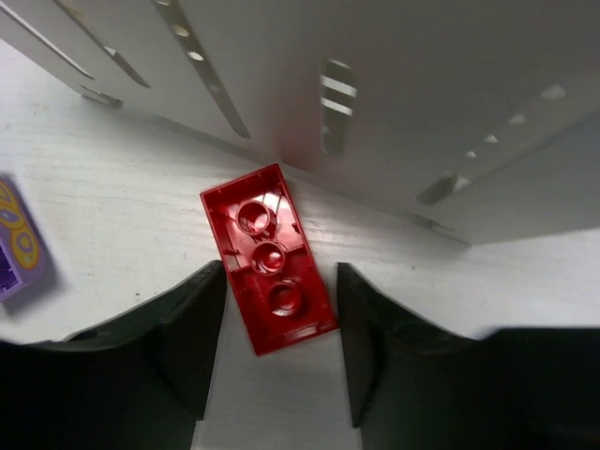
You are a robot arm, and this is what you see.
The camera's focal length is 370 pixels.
Which piece, left or right, would the red lego seen at (279,291) land in if the picture were sliced top to bottom at a point between the red lego seen at (279,291) and the purple brick seen at (22,252)?
right
If the image were rotated 180 degrees, which side of the purple brick seen at (22,252) would the red lego seen at (279,291) be on, right or left?
left
